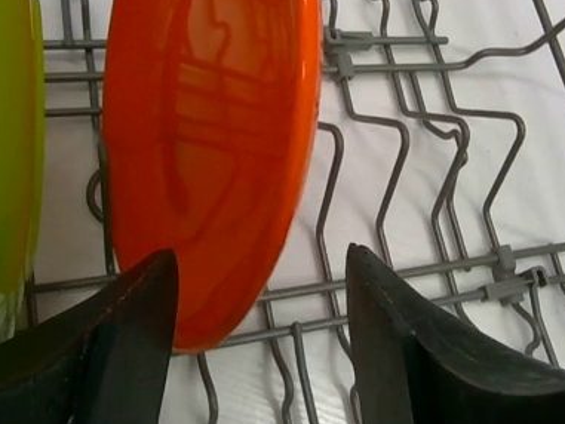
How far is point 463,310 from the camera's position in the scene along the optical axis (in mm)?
261

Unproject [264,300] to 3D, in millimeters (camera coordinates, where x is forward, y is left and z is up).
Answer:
(237, 7, -35)

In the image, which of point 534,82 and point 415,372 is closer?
point 415,372

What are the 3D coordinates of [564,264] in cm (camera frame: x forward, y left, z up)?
(28.7, -13.8, -2.6)

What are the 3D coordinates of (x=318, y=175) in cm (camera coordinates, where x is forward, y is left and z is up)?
(26.2, -1.6, 1.6)

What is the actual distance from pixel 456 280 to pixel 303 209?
0.077 meters

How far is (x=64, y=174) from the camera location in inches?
9.01

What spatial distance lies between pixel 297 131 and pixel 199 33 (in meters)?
0.065

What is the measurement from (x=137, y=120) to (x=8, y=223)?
93 millimetres

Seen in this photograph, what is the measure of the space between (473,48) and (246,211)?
223 mm

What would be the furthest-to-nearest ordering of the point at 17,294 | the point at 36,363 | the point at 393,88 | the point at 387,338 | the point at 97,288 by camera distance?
the point at 393,88
the point at 97,288
the point at 17,294
the point at 387,338
the point at 36,363

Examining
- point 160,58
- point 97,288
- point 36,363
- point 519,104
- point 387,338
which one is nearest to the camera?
point 36,363

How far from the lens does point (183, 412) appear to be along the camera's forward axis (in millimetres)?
216

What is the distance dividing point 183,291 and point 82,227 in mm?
81

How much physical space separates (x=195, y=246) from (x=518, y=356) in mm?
100

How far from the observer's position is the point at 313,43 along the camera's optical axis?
10.9cm

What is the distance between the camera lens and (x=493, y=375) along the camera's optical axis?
7.2 centimetres

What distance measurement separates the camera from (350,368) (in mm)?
239

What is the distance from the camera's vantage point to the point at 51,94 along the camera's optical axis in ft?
0.773

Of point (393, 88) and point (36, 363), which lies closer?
point (36, 363)

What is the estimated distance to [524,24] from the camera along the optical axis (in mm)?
328

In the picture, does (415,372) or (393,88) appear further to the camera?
(393,88)

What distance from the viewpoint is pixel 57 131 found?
0.763 ft
